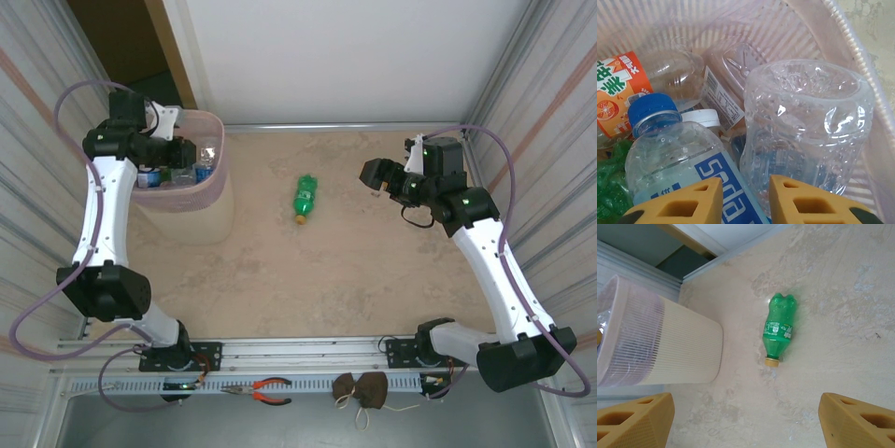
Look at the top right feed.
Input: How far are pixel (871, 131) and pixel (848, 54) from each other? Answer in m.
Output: 0.042 metres.
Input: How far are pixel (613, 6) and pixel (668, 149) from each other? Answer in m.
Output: 0.140 metres.
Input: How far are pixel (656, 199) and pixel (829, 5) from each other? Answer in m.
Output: 0.124 metres.
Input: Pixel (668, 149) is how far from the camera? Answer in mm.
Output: 128 millimetres.
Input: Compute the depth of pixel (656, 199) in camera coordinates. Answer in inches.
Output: 2.8 inches.
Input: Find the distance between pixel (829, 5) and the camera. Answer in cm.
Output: 11.3 centimetres.
